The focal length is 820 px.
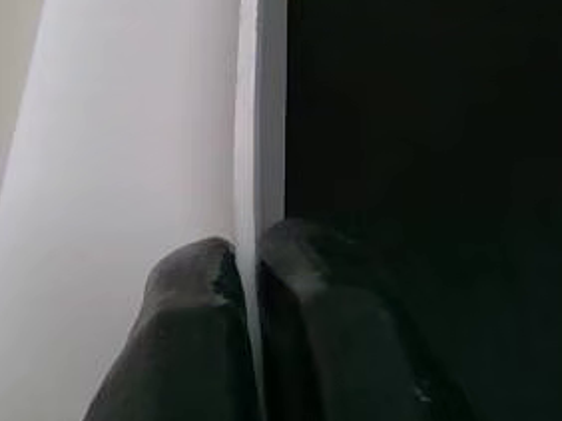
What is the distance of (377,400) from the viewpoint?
6.2 cm

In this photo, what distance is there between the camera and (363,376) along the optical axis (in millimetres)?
64

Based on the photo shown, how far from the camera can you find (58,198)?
0.140 meters

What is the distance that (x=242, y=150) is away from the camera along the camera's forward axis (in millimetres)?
100

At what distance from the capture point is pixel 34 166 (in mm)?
145

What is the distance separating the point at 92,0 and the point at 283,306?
110 millimetres

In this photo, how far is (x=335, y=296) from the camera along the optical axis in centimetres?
7.3

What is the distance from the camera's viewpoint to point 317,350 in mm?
67

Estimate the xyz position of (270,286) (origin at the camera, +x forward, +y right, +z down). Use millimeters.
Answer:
(81, -1, 8)

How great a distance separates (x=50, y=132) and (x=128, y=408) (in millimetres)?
95

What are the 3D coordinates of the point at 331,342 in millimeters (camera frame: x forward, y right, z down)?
(67, 4, 11)

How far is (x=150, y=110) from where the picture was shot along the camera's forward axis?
5.87 inches

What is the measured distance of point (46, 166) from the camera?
0.144 m

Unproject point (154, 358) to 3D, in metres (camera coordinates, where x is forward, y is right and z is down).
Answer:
(0.067, -0.011, 0.012)

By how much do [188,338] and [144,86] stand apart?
0.305 feet
